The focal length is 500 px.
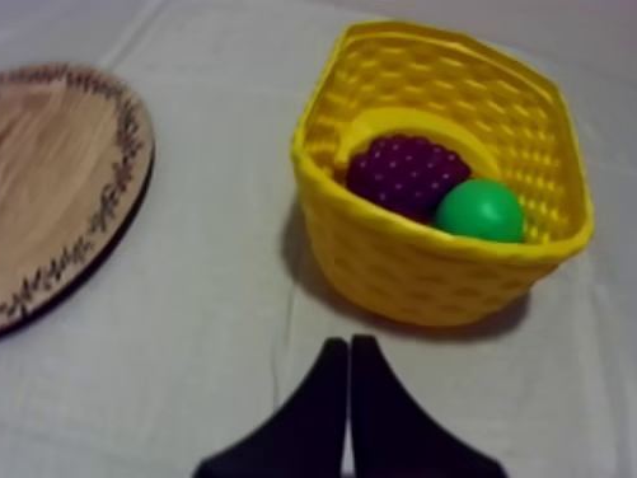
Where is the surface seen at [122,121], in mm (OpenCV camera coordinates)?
(-169, -100, 391)

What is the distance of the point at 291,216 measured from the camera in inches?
14.35

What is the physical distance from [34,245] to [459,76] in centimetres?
35.7

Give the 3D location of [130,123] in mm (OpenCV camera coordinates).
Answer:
(-160, -96, 389)

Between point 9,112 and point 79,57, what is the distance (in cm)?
10.6

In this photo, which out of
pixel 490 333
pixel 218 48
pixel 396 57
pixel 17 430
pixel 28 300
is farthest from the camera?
pixel 218 48

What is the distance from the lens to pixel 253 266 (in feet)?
1.093

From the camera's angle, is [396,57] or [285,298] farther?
[396,57]

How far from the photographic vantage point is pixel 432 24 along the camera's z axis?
0.597m

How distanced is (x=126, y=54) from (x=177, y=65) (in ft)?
0.216

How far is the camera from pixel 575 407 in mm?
288

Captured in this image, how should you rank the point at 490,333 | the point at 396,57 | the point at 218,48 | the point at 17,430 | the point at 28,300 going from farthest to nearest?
the point at 218,48, the point at 396,57, the point at 490,333, the point at 28,300, the point at 17,430

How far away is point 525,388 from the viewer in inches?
11.64

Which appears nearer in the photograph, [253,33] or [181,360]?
[181,360]

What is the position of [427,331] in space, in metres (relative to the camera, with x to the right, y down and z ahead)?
(0.071, 0.061, 0.316)

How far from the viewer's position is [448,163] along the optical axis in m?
0.361

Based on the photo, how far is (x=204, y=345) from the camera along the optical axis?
29.2cm

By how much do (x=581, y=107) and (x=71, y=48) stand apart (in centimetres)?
60.7

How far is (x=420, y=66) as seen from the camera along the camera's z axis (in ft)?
1.263

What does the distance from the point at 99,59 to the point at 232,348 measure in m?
0.358

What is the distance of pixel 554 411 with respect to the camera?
0.285m

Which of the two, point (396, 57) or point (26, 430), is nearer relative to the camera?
point (26, 430)

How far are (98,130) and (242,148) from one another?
128mm
